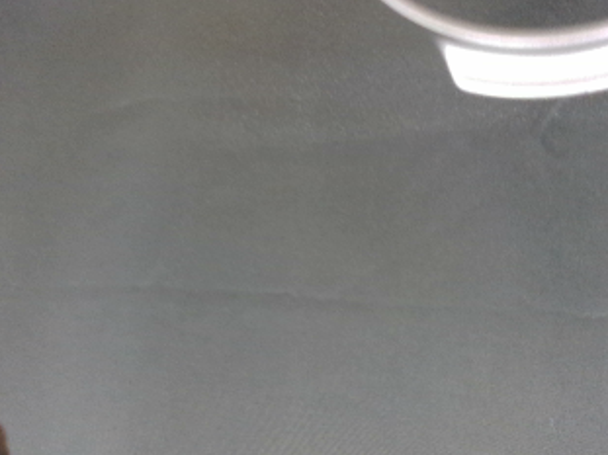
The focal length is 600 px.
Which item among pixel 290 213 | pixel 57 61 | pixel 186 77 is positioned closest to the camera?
pixel 290 213

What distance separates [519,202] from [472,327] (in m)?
0.077

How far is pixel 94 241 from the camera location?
0.438 m

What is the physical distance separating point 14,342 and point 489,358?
1.075ft

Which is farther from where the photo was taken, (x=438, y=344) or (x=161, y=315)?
(x=161, y=315)

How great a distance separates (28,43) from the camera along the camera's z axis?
52.2 cm

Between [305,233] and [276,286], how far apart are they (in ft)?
0.129

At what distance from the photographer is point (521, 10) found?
0.375 meters

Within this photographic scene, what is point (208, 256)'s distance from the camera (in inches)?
15.96

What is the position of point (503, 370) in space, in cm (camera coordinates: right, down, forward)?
(10.9, 7.8, 32.7)

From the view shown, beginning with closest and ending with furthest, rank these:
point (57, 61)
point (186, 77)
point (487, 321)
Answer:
point (487, 321) < point (186, 77) < point (57, 61)

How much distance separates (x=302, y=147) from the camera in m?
0.410

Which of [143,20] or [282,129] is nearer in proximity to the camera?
[282,129]

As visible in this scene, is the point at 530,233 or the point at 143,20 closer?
the point at 530,233

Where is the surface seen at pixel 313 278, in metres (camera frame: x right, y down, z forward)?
(0.006, 0.033, 0.382)

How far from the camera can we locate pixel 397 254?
367 mm

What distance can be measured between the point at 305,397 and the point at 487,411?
4.15 inches

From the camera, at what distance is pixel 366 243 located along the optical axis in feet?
1.237

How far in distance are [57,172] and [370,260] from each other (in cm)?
26.0

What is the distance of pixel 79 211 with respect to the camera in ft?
1.478

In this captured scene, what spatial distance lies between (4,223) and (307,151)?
249 millimetres

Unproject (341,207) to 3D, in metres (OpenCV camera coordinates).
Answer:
(0.024, -0.013, 0.390)

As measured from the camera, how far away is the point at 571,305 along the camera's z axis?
1.057ft
